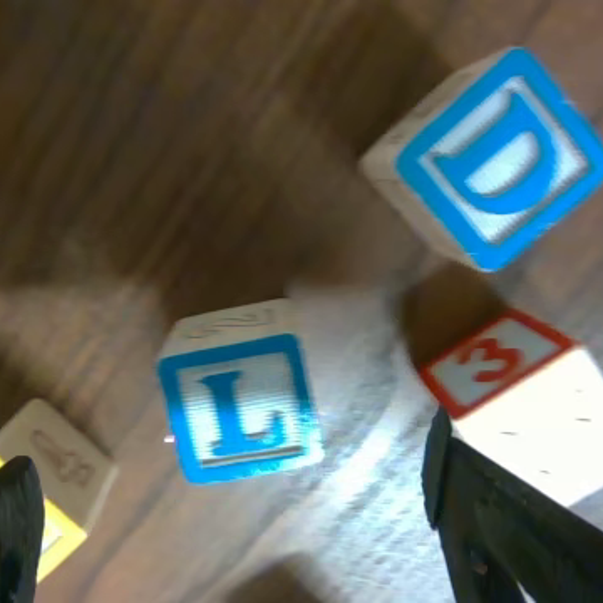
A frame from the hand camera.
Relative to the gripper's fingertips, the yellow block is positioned four centimetres left, three centimetres down and two centimetres forward.
